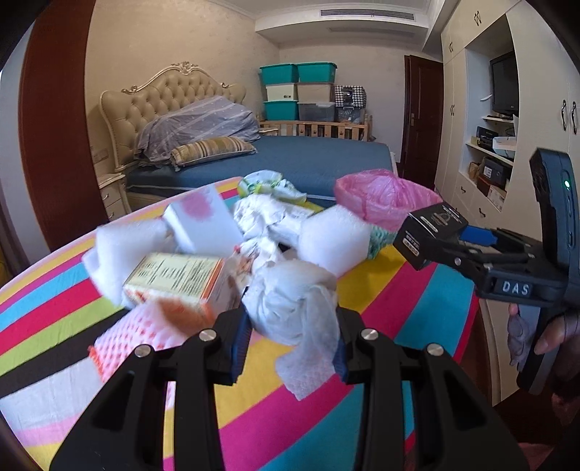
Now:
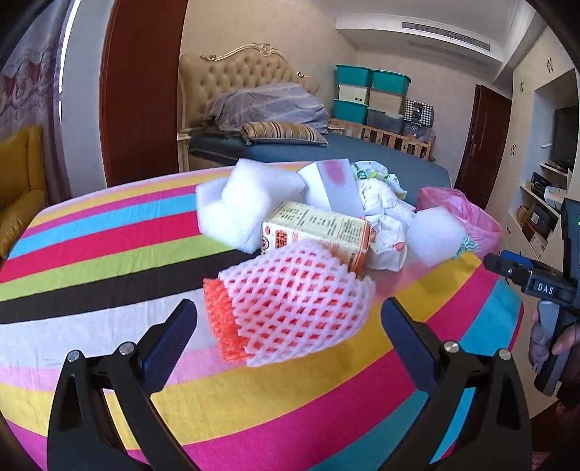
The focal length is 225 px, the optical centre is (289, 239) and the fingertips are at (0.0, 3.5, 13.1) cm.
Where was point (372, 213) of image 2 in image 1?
[251, 236]
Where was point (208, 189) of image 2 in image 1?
[90, 256]
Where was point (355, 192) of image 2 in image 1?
[227, 218]
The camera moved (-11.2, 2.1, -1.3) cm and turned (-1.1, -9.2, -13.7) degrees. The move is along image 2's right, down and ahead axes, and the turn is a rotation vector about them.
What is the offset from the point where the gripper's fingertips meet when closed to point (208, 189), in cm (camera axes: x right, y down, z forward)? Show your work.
Match in image 1: (90, 256)
Lens distortion: too large to triangulate
Estimated depth: about 23.9 cm
Right of the camera: about -9.2 cm
Down from the camera: about -5.7 cm
Offset = (right, down, depth) - fingertips = (-9.2, -5.7, 23.9) - (0.0, 3.5, 13.1) = (-9.2, -9.2, 10.8) cm
Would closing now pinch that exact spot? no
